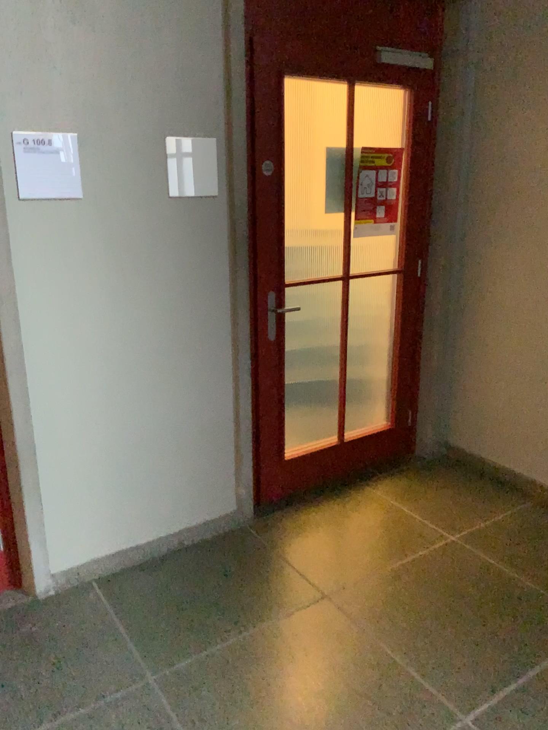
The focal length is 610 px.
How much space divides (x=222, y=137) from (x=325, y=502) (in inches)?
70.6

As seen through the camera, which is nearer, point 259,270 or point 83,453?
point 83,453

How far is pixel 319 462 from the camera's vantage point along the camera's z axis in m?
3.14

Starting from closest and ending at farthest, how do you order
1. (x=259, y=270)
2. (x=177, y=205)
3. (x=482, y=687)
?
(x=482, y=687) → (x=177, y=205) → (x=259, y=270)

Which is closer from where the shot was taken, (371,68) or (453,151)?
(371,68)

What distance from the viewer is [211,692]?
1.92 meters

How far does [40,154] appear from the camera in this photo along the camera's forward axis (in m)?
2.02

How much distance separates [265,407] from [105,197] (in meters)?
1.19

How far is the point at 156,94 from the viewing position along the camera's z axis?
7.25 ft

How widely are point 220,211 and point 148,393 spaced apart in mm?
796

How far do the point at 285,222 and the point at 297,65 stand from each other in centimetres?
65

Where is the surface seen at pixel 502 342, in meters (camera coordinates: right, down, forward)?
(1.19, -0.08, 3.15)

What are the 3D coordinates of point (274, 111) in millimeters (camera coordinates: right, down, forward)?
(5, -1031, 2539)

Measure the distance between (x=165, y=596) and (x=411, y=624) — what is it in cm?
94

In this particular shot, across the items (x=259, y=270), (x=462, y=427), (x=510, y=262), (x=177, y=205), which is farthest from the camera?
(x=462, y=427)

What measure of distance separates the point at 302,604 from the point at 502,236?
6.61 ft

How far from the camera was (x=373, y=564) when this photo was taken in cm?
254

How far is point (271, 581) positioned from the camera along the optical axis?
8.04 ft

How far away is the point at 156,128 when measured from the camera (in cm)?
224

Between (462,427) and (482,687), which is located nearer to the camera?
(482,687)

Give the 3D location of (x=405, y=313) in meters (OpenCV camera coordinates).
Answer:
(0.73, -0.24, 3.32)

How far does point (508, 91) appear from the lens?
2.90 meters

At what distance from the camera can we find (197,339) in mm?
2529
